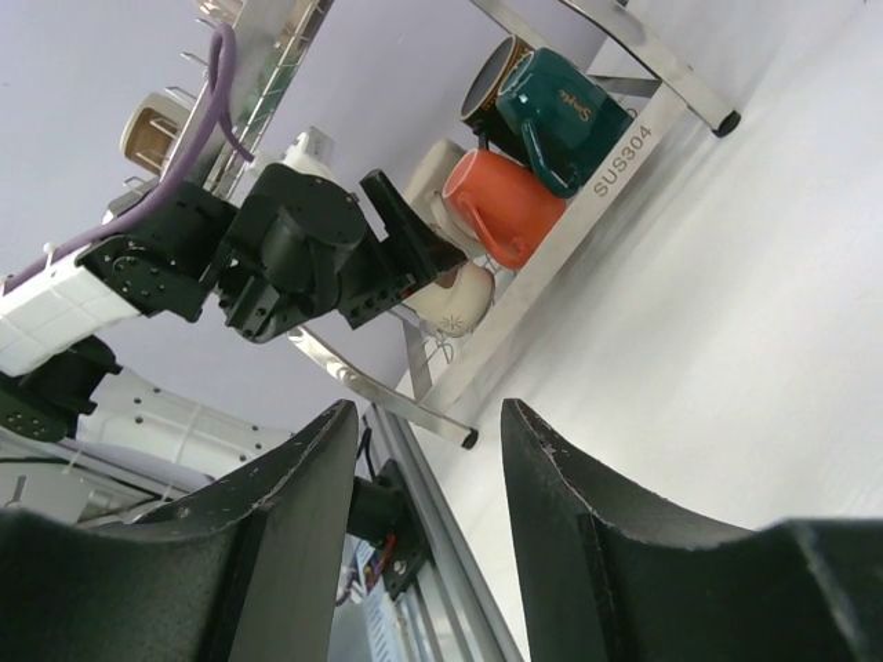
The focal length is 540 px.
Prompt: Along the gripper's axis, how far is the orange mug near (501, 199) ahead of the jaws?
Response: 33.7 centimetres

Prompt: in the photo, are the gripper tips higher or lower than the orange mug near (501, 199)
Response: lower

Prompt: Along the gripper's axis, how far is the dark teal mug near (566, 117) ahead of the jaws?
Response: 36.4 centimetres

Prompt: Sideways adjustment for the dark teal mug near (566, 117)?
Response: 11.4 centimetres right

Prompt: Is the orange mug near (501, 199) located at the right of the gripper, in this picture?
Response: yep

